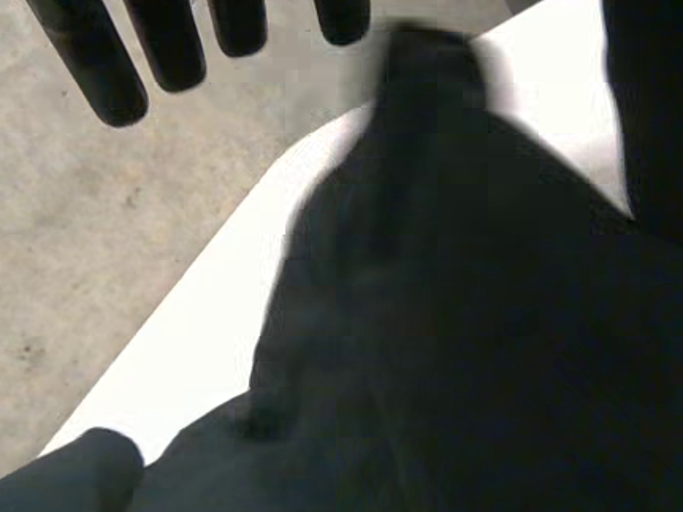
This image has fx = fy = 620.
Input: Estimate the camera's range to the spot at (x=48, y=275).
Output: Approximately 25.9 inches
Input: The spot at (x=254, y=238) and the spot at (x=26, y=38): distance?
Output: Approximately 13.7 inches
Input: The spot at (x=121, y=359) is less than 10 inches from camera, true?
Output: Nope
Input: How far is the spot at (x=254, y=238) from where the picture was taken?
Output: Approximately 28.0 inches
Input: depth of the spot at (x=151, y=351)
Output: Approximately 25.3 inches
Input: What depth does the camera see the spot at (x=238, y=92) at?
Output: Approximately 34.6 inches
